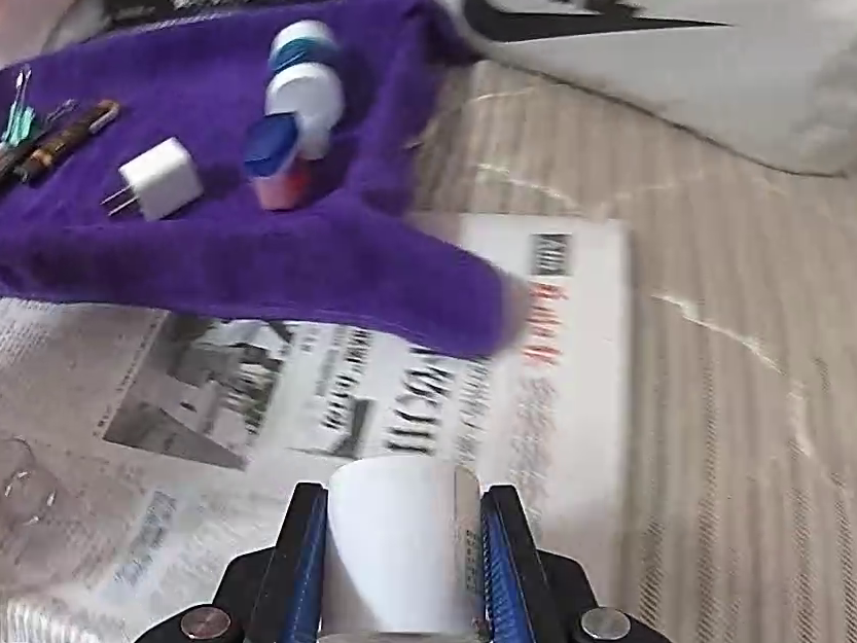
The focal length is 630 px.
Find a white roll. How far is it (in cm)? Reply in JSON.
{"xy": [401, 549], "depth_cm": 9.8}
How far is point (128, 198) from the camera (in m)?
0.285
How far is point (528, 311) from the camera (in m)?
0.214
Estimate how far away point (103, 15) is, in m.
0.471
